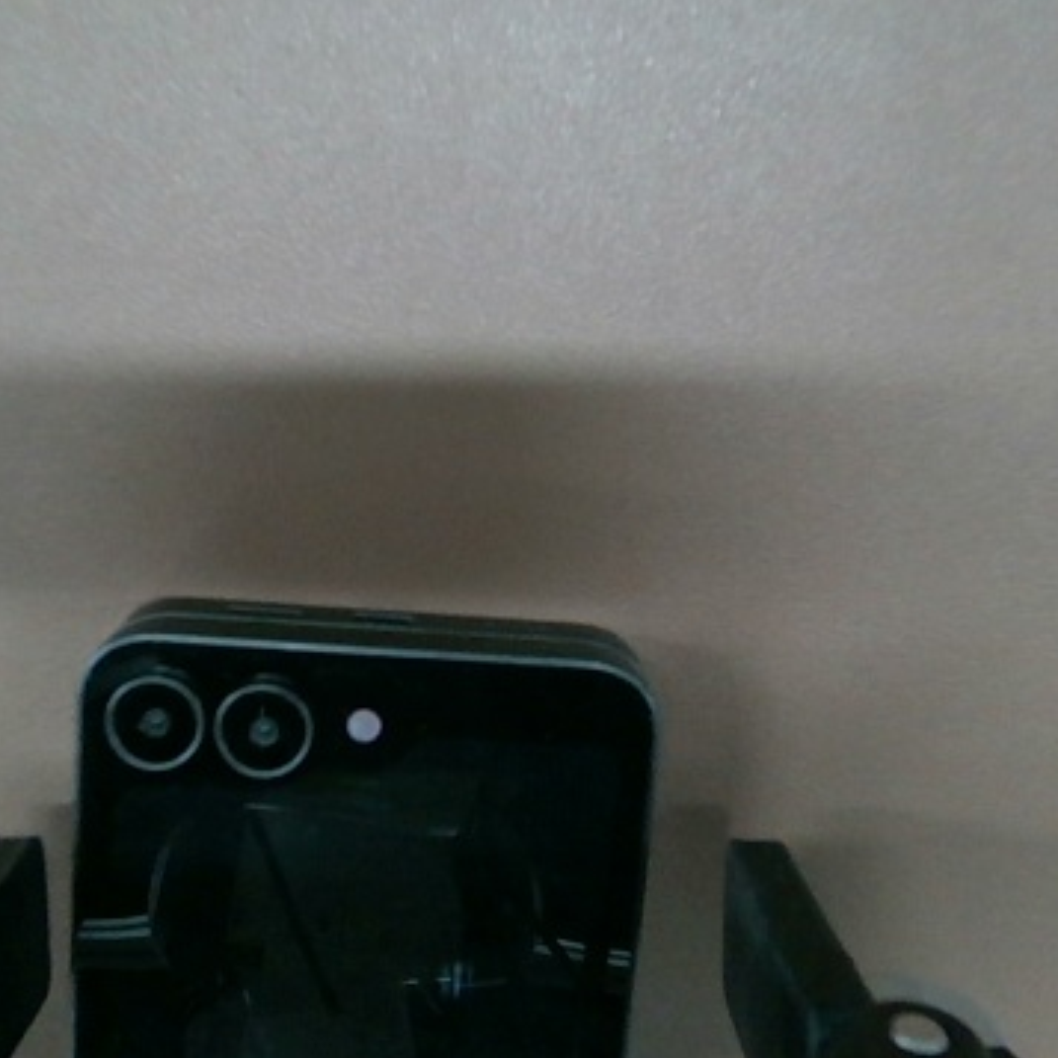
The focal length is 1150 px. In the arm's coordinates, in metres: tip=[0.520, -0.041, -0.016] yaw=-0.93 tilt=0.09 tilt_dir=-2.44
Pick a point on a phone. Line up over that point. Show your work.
Phone: at (363, 822)
Where the gripper would land: (387, 868)
Gap right in the image ≈ 0.000 m
Gap up in the image ≈ 0.023 m
Image right, in the arm's axes = (cos(yaw), sin(yaw)) = (cos(-0.93), sin(-0.93)) = (0.598, -0.802)
Image up, in the arm's axes = (-sin(yaw), cos(yaw)) = (0.802, 0.598)
Move = gap right × image right + gap up × image up = 0.000 × (0.598, -0.802) + 0.023 × (0.802, 0.598) = (0.018, 0.014) m
New position = tip + move = (0.520, -0.041) + (0.018, 0.014) = (0.538, -0.027) m
Length of the move = √(0.018² + 0.014²) = 0.023 m
Already lined up (within 0.02 m)? 0.023 ≥ 0.02, so no
